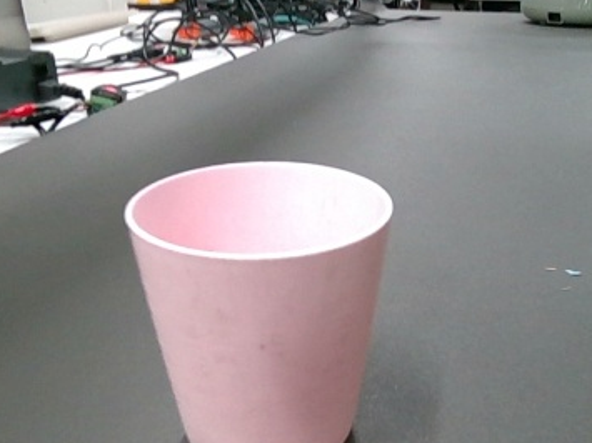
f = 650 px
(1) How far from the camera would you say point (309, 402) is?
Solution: 0.183 m
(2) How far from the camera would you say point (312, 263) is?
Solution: 0.159 m
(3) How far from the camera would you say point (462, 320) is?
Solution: 0.279 m
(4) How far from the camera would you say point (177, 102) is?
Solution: 0.711 m
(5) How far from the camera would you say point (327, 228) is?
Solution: 0.216 m
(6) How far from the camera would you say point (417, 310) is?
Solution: 0.288 m
